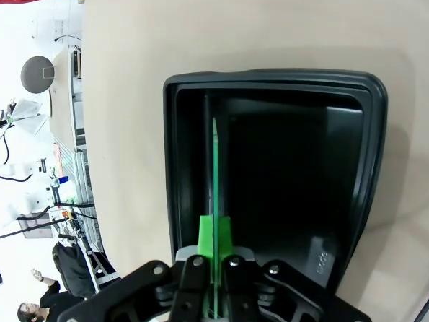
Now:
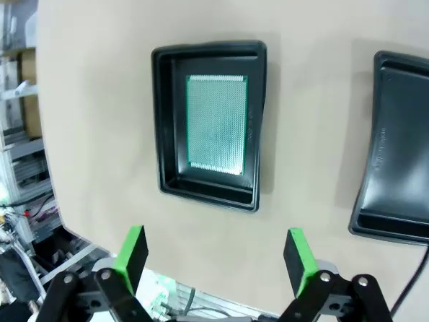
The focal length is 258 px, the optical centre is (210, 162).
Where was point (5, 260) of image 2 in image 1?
[64, 255]
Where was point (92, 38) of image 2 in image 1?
[121, 53]
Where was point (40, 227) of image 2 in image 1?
hidden
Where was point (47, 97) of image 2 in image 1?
[88, 118]
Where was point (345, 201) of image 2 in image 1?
out of view
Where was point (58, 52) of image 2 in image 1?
[95, 67]
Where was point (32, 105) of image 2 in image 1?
hidden
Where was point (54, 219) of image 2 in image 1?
hidden
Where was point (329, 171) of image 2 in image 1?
out of view
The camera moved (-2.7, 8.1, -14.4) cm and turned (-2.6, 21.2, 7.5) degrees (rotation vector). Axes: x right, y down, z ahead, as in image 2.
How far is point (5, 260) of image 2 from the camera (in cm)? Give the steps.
In image 1: (64, 255)
Lens distortion: too large to triangulate
Depth ≈ 116.6 cm
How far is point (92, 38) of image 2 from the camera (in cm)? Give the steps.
In image 1: (121, 53)
Lens distortion: too large to triangulate
Depth ≈ 36.3 cm
